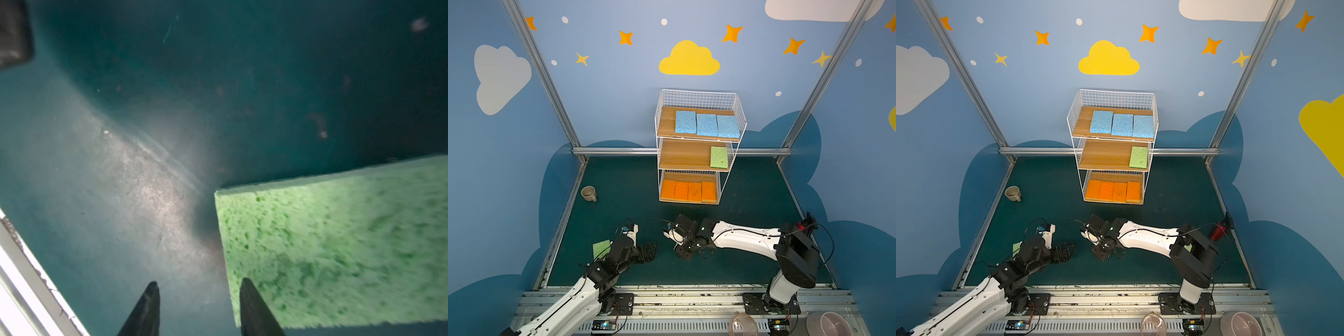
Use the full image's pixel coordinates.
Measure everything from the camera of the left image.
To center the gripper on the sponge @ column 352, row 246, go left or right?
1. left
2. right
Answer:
2
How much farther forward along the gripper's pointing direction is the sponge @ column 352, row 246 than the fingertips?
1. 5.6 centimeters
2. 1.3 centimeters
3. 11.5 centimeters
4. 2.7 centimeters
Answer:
2
